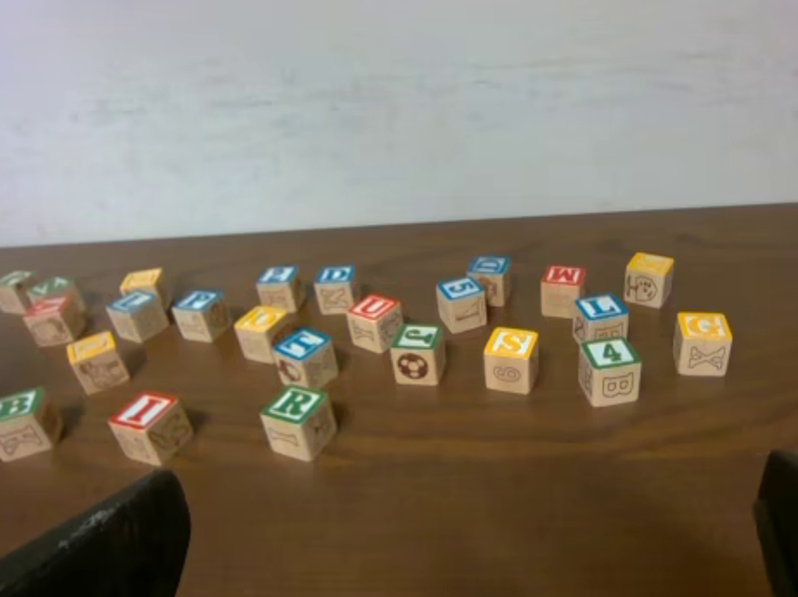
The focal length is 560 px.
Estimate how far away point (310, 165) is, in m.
0.599
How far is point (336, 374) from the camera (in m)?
0.397
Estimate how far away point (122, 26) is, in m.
0.536
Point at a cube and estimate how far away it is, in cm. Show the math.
Pixel: (21, 423)
Edges: (10, 395), (29, 454)
Size in the image = sqrt((29 - 10)^2 + (454 - 395)^2) = 62 px
Physical size ≈ 4.0 cm
Distance = focal length * physical size / size in the image = 560 * 4.0 / 62 = 36.1 cm
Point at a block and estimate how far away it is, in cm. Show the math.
Pixel: (151, 426)
Edges: (123, 452), (181, 405)
Size in the image = sqrt((181 - 123)^2 + (452 - 405)^2) = 75 px
Physical size ≈ 4.5 cm
Distance = focal length * physical size / size in the image = 560 * 4.5 / 75 = 33.6 cm
